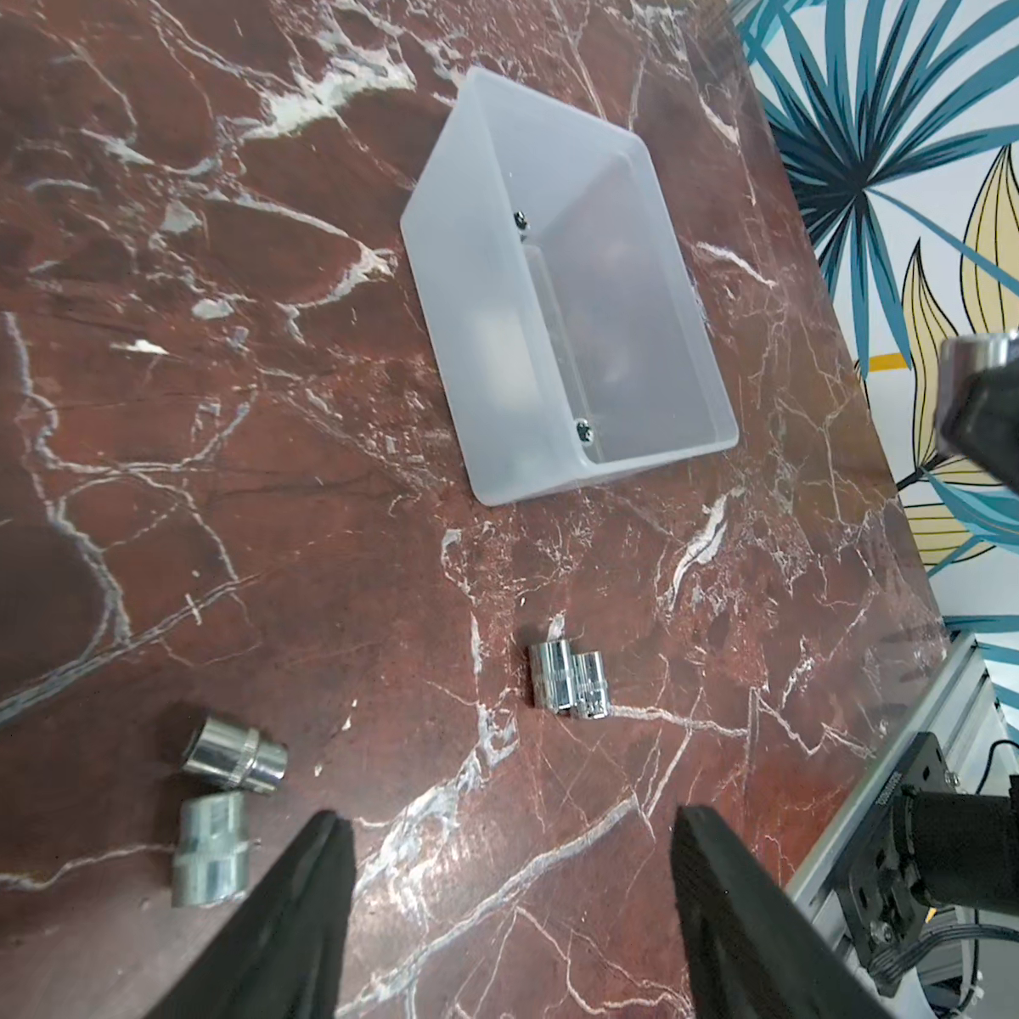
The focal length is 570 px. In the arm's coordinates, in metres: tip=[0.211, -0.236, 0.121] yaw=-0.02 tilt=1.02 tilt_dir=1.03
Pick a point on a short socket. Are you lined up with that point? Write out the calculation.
Short socket: at (233, 755)
Going straight down, the gripper lands at: (284, 789)
Offset right in the picture ≈ -0.020 m
Offset up in the picture ≈ 0.010 m
Picture right, in the arm's axes = (cos(yaw), sin(yaw)) = (cos(-0.02), sin(-0.02)) = (1.000, -0.020)
Picture up, in the arm's axes = (-sin(yaw), cos(yaw)) = (0.020, 1.000)
Move = offset right · picture right + offset up · picture up = -0.020 · (1.000, -0.020) + 0.010 · (0.020, 1.000) = (-0.020, 0.010) m
Goal = tip + move = (0.211, -0.236) + (-0.020, 0.010) = (0.191, -0.226) m
Length of the move = √((-0.020)² + 0.010²) = 0.022 m
Lined up (within 0.02 m)? 0.022 ≥ 0.02, so no
